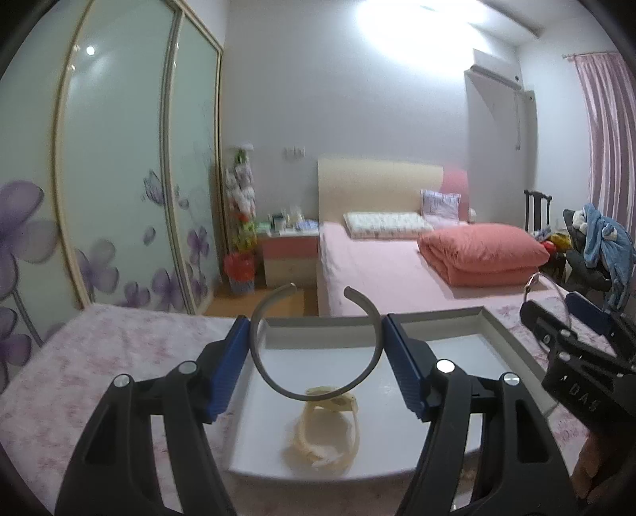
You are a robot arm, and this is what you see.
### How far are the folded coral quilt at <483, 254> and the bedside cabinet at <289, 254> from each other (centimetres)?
136.5 cm

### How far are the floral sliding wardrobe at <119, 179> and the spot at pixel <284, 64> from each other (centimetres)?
175.2 cm

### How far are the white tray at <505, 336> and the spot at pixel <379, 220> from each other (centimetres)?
167.8 cm

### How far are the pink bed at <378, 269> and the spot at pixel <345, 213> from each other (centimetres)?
92.9 cm

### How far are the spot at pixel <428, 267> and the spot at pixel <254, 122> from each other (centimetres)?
180.9 cm

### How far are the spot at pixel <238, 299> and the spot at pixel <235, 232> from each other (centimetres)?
60.1 cm

